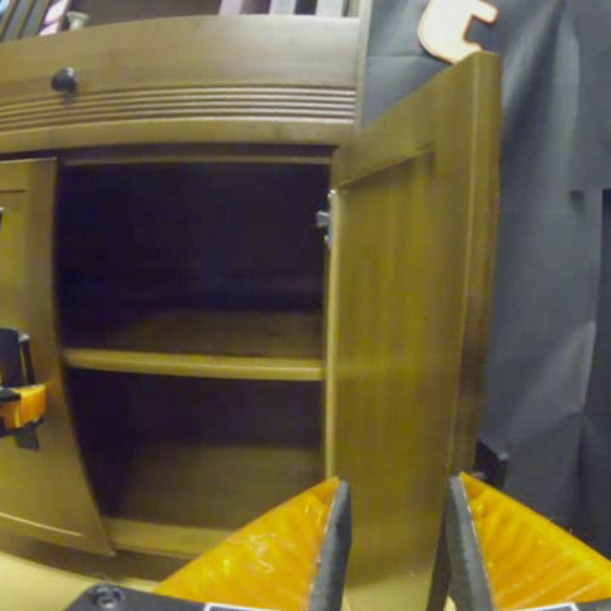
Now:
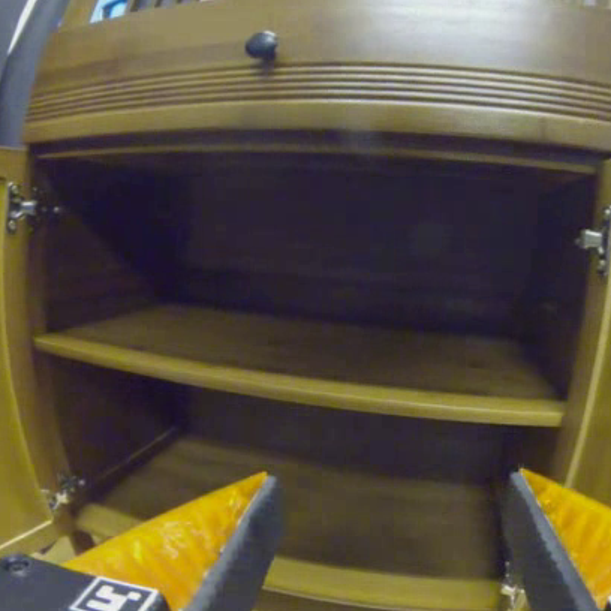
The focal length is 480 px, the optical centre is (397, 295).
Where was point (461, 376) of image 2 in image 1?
[244, 345]
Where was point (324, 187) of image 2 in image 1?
[141, 188]
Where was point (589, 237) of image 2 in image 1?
[322, 217]
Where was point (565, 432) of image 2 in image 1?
[324, 384]
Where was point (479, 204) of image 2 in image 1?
[276, 195]
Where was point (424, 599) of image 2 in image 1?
hidden
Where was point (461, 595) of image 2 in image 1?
hidden
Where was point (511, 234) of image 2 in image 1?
[305, 220]
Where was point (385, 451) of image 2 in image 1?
[220, 426]
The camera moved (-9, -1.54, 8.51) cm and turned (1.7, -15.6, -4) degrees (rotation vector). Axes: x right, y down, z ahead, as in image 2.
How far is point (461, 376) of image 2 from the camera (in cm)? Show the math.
Match in image 1: (244, 345)
Lens distortion: too large to triangulate
Estimated depth ≈ 43.9 cm
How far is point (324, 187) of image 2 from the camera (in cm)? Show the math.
Match in image 1: (141, 188)
Lens distortion: too large to triangulate
Estimated depth ≈ 65.5 cm
